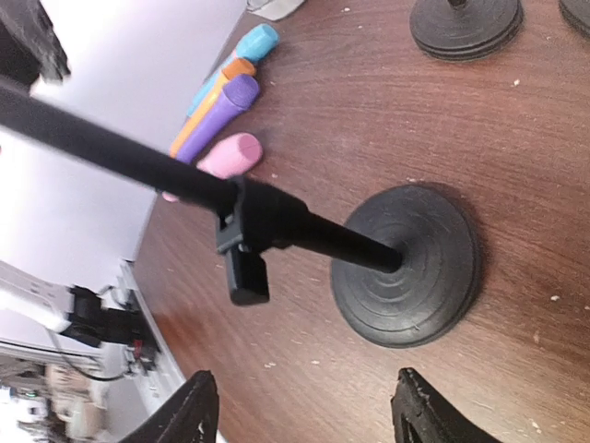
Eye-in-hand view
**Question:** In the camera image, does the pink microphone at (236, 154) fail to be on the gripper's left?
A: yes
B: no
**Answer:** B

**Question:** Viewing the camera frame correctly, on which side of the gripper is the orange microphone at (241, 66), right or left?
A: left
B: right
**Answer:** A

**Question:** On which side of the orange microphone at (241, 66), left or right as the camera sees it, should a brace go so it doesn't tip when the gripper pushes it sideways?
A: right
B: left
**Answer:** B

